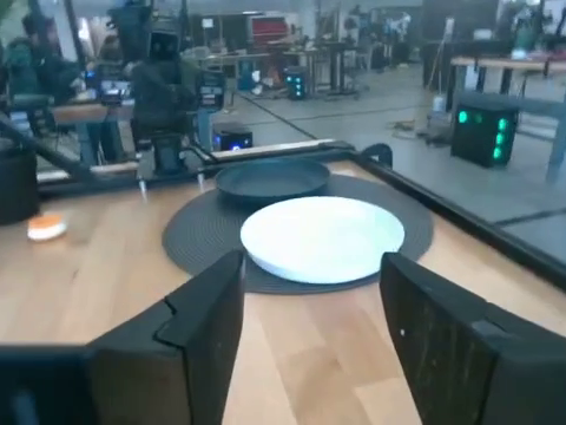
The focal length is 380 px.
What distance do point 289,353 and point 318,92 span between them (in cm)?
463.5

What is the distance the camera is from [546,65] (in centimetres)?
313.5

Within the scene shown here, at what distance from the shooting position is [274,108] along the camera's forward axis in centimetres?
458.9

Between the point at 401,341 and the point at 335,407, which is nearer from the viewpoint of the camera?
the point at 401,341

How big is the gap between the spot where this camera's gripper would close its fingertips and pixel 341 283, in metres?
0.30

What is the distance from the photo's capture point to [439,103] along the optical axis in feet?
14.60

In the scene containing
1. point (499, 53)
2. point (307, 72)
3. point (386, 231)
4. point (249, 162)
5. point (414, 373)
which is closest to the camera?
point (414, 373)

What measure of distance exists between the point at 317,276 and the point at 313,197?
0.610 feet

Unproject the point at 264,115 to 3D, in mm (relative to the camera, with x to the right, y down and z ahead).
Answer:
(-212, -1132, 4459)

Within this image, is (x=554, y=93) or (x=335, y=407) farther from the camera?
(x=554, y=93)

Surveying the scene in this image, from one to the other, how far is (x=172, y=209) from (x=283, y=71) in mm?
4227

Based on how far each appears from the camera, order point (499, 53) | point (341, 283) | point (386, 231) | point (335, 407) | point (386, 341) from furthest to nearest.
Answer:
point (499, 53) > point (386, 231) > point (341, 283) > point (386, 341) > point (335, 407)

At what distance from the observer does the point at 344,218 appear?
1.692 ft

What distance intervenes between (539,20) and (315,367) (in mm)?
4175

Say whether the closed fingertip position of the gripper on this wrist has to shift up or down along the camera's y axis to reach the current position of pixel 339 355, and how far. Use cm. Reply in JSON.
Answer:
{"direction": "down", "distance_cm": 9.8}

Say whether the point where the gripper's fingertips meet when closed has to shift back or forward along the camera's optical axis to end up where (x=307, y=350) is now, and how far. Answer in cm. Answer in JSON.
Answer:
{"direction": "forward", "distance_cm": 21.0}

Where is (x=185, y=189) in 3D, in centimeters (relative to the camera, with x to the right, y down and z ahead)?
(-17.2, -4.1, 68.0)

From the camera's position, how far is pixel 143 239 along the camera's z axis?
517 millimetres

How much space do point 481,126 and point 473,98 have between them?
0.38 metres

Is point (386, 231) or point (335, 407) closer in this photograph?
point (335, 407)

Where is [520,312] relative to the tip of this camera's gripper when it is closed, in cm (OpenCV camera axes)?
(20.5, 7.2, 23.6)

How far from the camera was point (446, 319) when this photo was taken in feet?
0.24

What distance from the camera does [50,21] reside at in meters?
2.50

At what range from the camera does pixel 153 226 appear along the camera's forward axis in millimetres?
550

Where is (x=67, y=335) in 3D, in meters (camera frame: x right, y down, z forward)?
(-0.197, 0.113, 0.349)

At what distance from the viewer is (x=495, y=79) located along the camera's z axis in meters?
3.92

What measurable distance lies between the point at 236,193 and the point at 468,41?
13.863 ft
